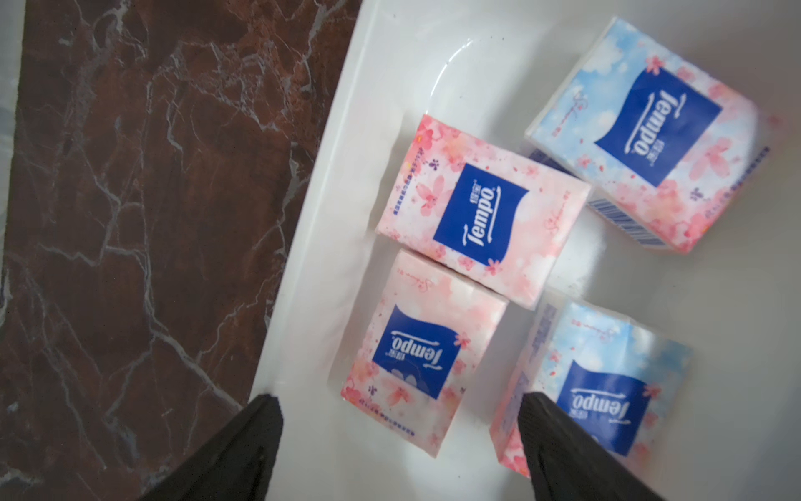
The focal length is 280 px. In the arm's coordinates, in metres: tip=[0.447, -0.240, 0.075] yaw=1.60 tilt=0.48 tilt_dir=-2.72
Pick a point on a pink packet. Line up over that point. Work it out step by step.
Pink packet: at (438, 315)
Spot straight below the gripper: (412, 368)
Error right in the picture ≈ 0.012 m
Error up in the picture ≈ 0.023 m
Picture right, in the arm's axes = (cos(yaw), sin(yaw)) = (cos(1.60), sin(1.60)) = (-0.029, 1.000)
Picture up, in the arm's axes = (-sin(yaw), cos(yaw)) = (-1.000, -0.029)
Move = error right × picture right + error up × picture up = 0.012 × (-0.029, 1.000) + 0.023 × (-1.000, -0.029) = (-0.023, 0.011) m
Target = tip + move = (0.447, -0.240) + (-0.023, 0.011) = (0.424, -0.229) m
Distance to move = √((-0.023)² + 0.011²) = 0.025 m
Lined up already (within 0.02 m)? 0.025 ≥ 0.02, so no
